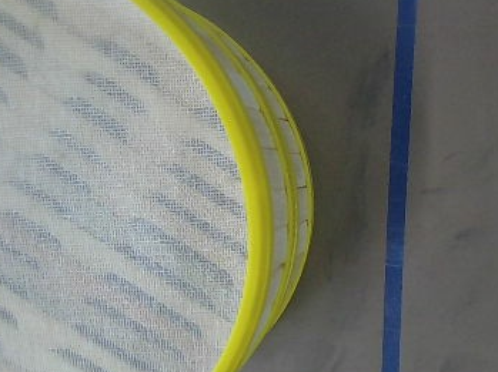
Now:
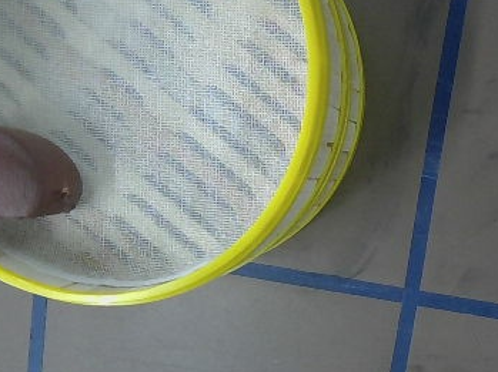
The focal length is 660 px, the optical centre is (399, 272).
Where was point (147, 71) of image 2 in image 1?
[61, 211]
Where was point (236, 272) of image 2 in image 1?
out of view
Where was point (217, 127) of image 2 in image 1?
[150, 264]
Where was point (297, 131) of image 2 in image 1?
[244, 258]
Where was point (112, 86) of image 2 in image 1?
[21, 231]
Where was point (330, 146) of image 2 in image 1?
[282, 266]
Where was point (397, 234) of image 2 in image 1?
[367, 330]
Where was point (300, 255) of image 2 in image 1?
[263, 365]
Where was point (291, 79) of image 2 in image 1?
[229, 201]
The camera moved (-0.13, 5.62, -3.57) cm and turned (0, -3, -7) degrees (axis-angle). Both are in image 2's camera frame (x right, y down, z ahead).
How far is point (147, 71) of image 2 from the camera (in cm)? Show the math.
Same point in image 1: (61, 211)
Lens distortion: small
With the camera's turn undone = (61, 211) rotated by (0, 3, 7) degrees = (113, 175)
Shift in y = 175 - 71 = 104 px
Pixels from centre = 175 - 272 = -97 px
Depth = (focal length * move down - pixels from centre * move ahead) / shift = (660 * 5.62 - (-97) * (-3.57)) / 104 = (3709.2 - 346.29) / 104 = 3362.91 / 104 = 32.3 cm
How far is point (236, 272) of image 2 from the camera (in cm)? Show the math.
Same point in image 1: out of view, so can't triangulate
Estimated depth ≈ 42.8 cm
